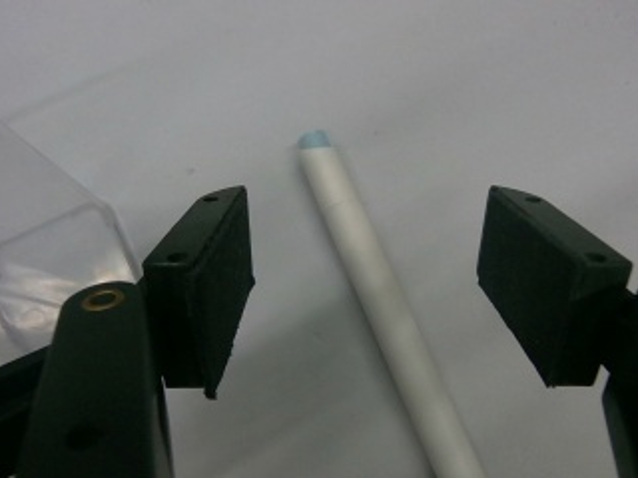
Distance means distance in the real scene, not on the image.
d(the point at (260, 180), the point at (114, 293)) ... 0.083m.
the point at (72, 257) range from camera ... 0.142m.
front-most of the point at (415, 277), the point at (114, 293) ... The point at (114, 293).
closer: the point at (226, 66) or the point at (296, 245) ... The point at (296, 245).
